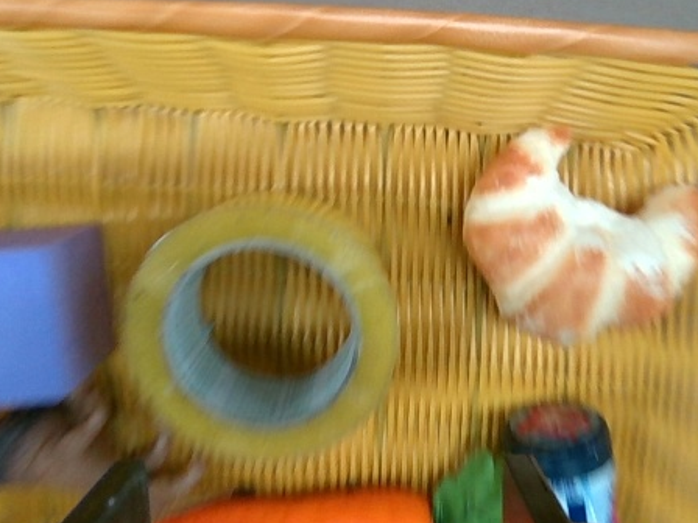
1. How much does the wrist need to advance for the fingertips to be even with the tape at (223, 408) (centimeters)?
9.5 centimeters
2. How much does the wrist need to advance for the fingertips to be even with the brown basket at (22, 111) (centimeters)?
11.8 centimeters
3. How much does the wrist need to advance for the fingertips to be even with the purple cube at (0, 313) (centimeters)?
6.8 centimeters
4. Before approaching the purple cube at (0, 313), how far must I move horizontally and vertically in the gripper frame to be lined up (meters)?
left by 0.127 meters, then up by 0.027 meters
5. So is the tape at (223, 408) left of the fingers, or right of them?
left
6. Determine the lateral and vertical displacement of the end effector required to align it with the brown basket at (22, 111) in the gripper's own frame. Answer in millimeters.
left by 142 millimeters, then up by 108 millimeters
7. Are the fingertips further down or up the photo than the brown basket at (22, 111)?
down
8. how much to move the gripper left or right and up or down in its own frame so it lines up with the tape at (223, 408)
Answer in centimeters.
left by 5.0 centimeters, then down by 2.1 centimeters
